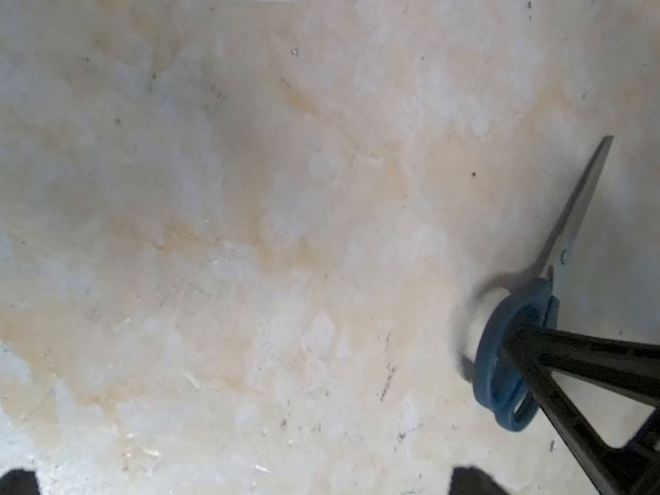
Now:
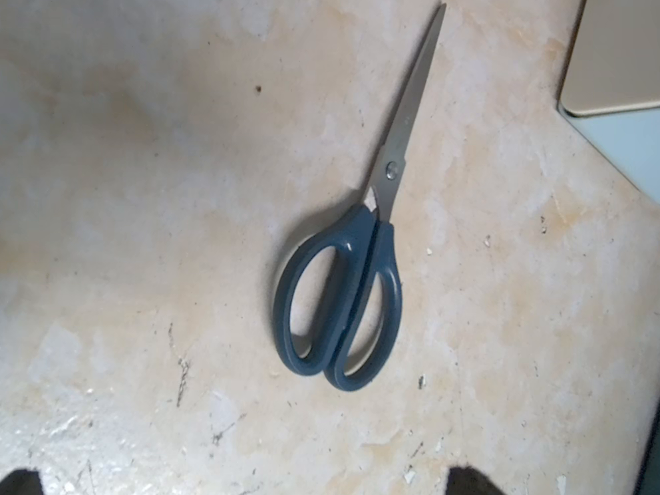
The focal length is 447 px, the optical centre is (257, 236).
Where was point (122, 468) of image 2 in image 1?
[338, 436]
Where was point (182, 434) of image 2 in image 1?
[380, 424]
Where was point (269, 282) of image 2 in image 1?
[456, 321]
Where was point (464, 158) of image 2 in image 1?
[609, 259]
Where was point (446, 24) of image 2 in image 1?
[610, 152]
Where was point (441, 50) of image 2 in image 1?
[605, 171]
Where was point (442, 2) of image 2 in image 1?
[608, 135]
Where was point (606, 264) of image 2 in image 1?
out of view
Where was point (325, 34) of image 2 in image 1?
[521, 143]
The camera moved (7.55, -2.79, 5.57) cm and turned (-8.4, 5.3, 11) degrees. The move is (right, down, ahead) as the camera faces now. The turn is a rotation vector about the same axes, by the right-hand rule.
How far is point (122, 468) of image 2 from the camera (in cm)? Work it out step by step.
Match in image 1: (338, 436)
Lens distortion: small, but non-square pixels can throw off triangulation
Depth ≈ 15.3 cm
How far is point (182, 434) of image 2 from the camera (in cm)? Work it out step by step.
Match in image 1: (380, 424)
Lens distortion: small, but non-square pixels can throw off triangulation
Depth ≈ 16.3 cm
